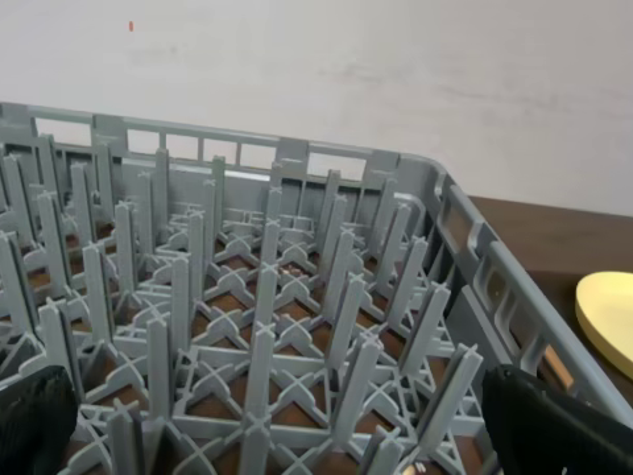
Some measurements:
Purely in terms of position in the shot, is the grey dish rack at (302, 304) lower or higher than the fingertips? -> In the shot, the grey dish rack at (302, 304) appears higher than the fingertips.
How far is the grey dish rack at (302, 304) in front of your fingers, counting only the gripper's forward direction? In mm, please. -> Roughly 231 mm ahead of the tips.
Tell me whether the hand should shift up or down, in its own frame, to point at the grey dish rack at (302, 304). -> Move the gripper down.
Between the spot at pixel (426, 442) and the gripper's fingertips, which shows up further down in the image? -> In the image, the spot at pixel (426, 442) appears further down.
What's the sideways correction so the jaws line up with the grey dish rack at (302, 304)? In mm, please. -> Roughly 24 mm right.
